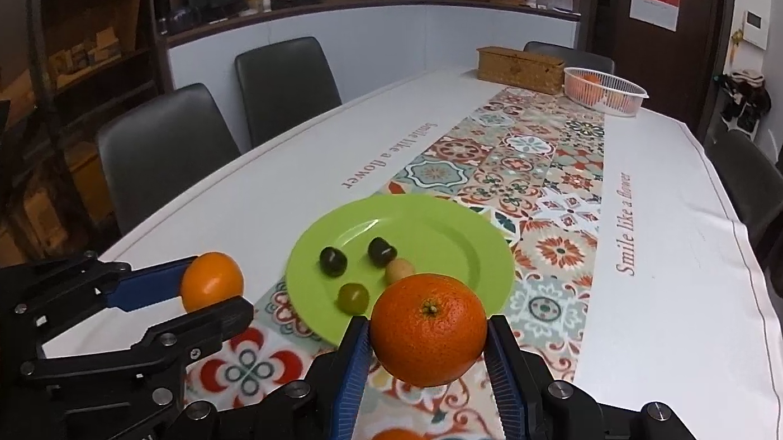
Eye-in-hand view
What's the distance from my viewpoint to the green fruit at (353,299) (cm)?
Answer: 27.9 centimeters
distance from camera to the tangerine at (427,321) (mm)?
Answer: 103 millimeters
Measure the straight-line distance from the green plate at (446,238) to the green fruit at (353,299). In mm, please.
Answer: 134 millimeters
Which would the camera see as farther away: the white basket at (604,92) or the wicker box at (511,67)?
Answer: The wicker box
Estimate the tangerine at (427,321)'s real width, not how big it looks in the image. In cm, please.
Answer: 3.8 centimeters
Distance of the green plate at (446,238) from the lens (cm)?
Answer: 37.3 centimeters
